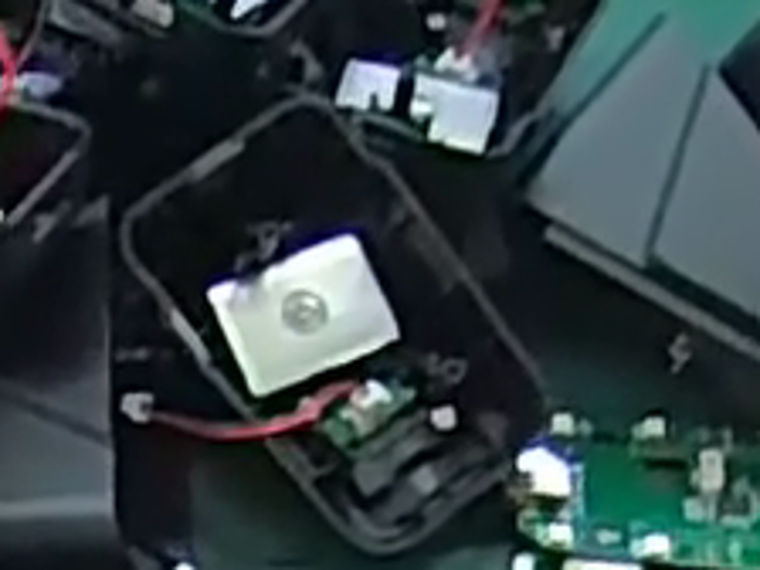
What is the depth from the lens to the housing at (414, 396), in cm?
34.1
